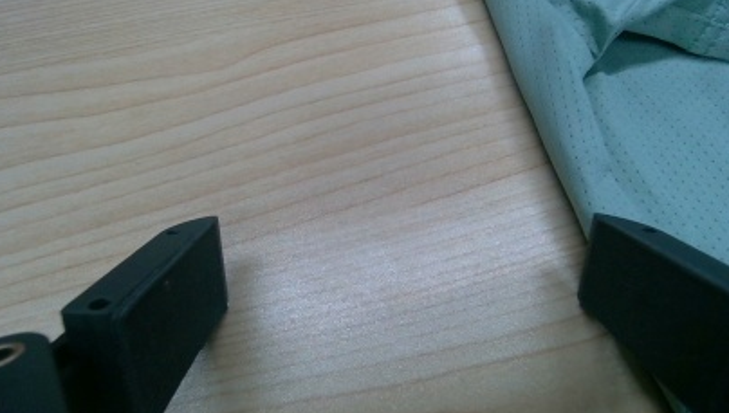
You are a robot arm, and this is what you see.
Which one's further back, the point at 598,78 or the point at 150,401?
A. the point at 598,78 B. the point at 150,401
A
How far is the point at 636,341 from me, looking through this camera?
A. 3 inches B. 7 inches
A
I'd like to know which is nearer the camera: the point at 489,314 or the point at 572,55.
A. the point at 572,55 B. the point at 489,314
B
I want to know how far the point at 127,141 is from the camera.
A. 10 inches B. 5 inches
B
Please give distance of the point at 572,55 from the point at 489,314.
A. 2 inches B. 8 inches C. 3 inches D. 5 inches
C
How far is the point at 150,401 to the point at 636,341?
A. 3 inches B. 2 inches
A
Tell me the distance from the camera to the point at 637,213.
A. 2 inches B. 4 inches
B
Length of the straight line joining the point at 637,213 and the point at 127,141?
A. 4 inches B. 6 inches
B
